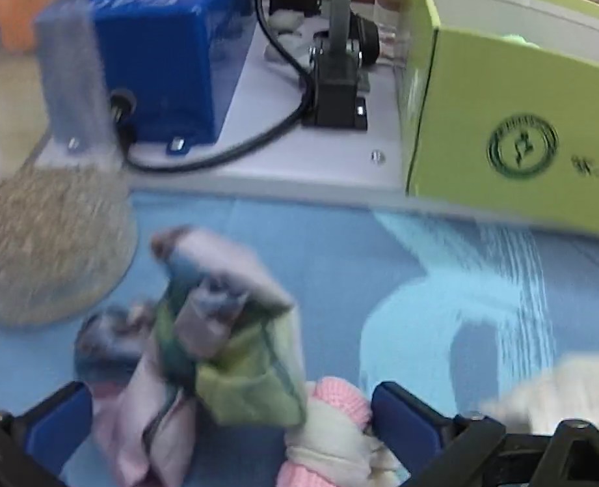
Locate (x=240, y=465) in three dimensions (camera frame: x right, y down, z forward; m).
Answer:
(-0.019, 0.078, 0.157)

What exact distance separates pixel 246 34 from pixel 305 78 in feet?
0.255

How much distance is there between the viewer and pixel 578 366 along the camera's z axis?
0.145 m

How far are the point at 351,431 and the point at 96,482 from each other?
9.5 cm

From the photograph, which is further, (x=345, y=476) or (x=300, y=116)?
(x=300, y=116)

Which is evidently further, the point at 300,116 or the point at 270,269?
the point at 300,116

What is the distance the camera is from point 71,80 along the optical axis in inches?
5.62

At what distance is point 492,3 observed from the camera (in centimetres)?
29.2

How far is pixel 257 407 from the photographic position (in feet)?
0.391

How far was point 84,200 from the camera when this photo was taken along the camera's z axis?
0.169 m

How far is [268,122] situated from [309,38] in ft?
0.452

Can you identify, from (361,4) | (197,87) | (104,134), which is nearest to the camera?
(104,134)

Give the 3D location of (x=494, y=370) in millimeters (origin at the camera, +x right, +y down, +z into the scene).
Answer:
(84, 52, 190)

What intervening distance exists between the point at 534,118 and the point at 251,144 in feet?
0.472

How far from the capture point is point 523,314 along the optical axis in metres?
0.210

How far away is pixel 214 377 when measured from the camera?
0.120m

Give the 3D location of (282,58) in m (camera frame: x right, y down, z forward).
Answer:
(-0.009, -0.125, 0.312)

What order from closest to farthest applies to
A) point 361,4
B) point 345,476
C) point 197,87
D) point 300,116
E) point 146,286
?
point 345,476, point 146,286, point 197,87, point 300,116, point 361,4

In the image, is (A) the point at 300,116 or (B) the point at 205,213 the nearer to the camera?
(B) the point at 205,213

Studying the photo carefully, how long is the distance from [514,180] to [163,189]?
0.180m

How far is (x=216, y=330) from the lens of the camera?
0.394 feet

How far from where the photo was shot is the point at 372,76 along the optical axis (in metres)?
0.328

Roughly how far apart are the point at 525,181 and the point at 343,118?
10.8 cm
